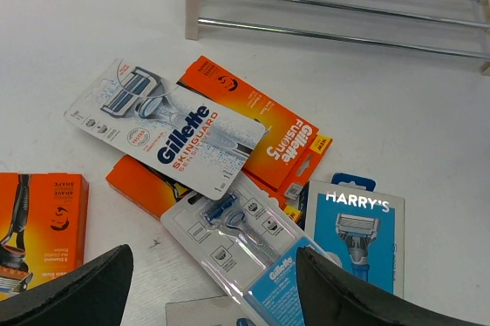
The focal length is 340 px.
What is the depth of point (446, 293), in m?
0.395
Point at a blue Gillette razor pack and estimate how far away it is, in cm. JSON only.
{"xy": [242, 239], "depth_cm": 34.8}
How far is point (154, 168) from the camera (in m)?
0.348
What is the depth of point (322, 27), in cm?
49.7
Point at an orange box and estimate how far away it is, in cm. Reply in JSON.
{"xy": [28, 243], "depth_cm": 33.7}
